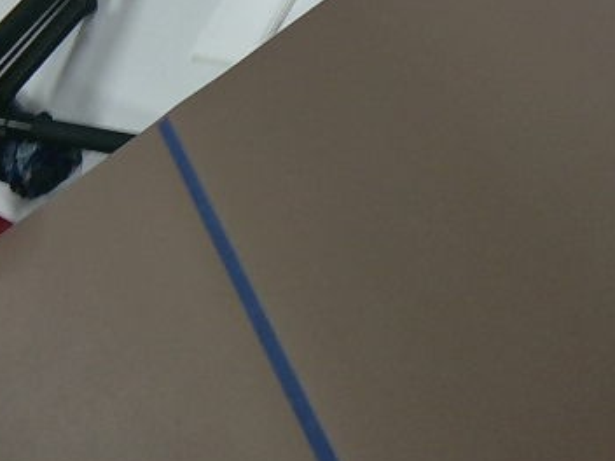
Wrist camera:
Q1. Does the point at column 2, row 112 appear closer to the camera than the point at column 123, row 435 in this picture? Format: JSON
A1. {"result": false}

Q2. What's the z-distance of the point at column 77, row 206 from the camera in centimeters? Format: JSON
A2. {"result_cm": 56.3}

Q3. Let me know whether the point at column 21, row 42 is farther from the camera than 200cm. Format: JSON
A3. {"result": false}

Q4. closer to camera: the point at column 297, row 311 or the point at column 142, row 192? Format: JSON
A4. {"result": "point at column 297, row 311"}

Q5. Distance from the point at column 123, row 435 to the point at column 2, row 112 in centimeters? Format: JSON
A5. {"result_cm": 37.7}

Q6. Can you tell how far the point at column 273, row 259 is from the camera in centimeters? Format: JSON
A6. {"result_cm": 47.3}

